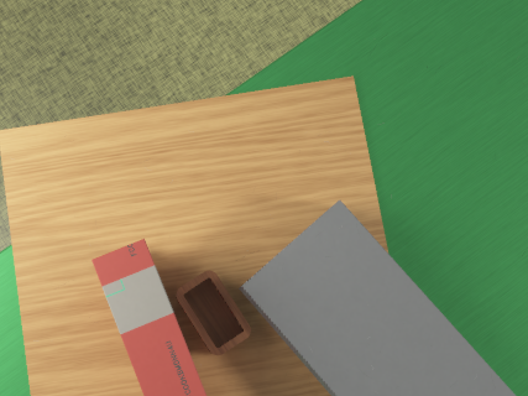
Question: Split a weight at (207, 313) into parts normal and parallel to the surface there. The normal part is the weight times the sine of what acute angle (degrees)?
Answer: 90

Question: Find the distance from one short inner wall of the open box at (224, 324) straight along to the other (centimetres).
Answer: 6

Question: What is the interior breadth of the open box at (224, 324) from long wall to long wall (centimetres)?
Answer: 3

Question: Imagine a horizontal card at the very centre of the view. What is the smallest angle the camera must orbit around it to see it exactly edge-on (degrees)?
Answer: 81

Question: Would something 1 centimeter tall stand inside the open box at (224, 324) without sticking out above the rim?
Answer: Yep.

